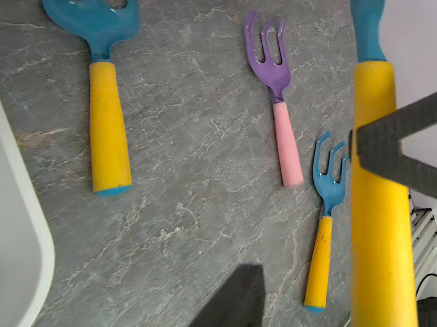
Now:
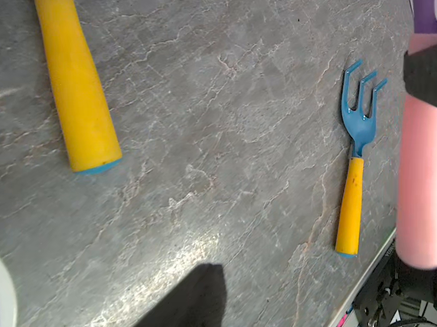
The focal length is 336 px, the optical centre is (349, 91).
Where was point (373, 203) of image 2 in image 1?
[343, 265]
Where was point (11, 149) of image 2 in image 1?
[52, 172]
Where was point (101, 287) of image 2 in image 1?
[97, 297]
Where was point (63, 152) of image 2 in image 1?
[88, 178]
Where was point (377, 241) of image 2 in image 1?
[346, 306]
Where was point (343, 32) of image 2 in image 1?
[315, 109]
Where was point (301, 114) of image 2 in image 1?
[276, 173]
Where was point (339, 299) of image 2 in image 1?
out of view
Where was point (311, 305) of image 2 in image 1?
out of view
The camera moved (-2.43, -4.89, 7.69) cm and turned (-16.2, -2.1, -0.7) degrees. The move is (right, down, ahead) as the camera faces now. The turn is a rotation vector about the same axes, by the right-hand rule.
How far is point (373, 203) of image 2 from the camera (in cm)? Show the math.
In image 1: (343, 265)
Lens distortion: small, but non-square pixels can throw off triangulation
Depth ≈ 44.0 cm
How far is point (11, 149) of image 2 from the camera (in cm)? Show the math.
In image 1: (52, 172)
Lens distortion: small, but non-square pixels can throw off triangulation
Depth ≈ 18.5 cm
